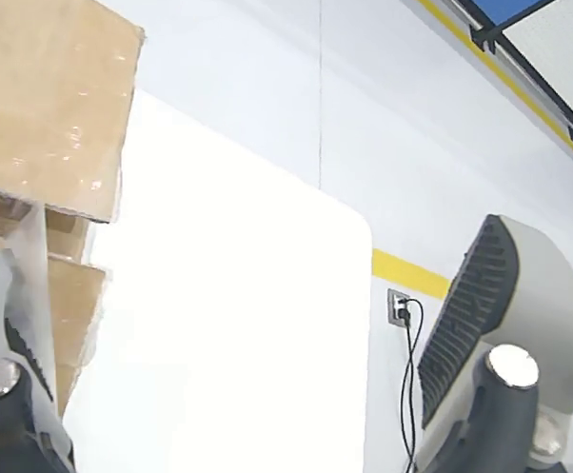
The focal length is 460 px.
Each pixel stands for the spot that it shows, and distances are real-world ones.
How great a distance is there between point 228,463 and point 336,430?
0.120 meters

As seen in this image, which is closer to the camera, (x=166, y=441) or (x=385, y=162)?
(x=166, y=441)

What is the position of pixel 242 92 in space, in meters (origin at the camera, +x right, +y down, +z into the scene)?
(-0.144, -0.395, 1.325)

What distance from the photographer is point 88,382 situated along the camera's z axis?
0.313m

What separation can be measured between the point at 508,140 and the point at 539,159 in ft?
1.331

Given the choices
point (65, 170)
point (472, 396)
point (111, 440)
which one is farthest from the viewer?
point (111, 440)

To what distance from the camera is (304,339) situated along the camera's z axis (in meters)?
0.447

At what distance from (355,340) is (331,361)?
0.137 ft

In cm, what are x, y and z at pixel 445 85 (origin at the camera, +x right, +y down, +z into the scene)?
(76.4, -70.5, 225.3)

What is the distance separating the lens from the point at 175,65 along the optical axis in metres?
1.188

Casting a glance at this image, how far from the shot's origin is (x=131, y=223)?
1.173 ft

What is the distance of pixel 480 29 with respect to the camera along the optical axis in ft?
9.007

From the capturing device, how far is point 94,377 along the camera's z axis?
31.6 cm

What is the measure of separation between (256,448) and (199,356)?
0.091m

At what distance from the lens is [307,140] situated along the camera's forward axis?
146.3 cm

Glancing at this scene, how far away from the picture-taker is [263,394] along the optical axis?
40.4cm

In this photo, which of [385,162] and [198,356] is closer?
[198,356]

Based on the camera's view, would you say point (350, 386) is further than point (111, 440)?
Yes

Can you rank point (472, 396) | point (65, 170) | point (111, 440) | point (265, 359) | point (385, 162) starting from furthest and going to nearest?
1. point (385, 162)
2. point (265, 359)
3. point (111, 440)
4. point (65, 170)
5. point (472, 396)

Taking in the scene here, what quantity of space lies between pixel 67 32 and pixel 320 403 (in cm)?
37.8

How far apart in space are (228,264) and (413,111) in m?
1.734

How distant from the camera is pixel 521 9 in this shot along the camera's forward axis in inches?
102.72

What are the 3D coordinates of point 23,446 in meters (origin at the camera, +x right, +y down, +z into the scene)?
(-0.040, 0.032, 0.068)
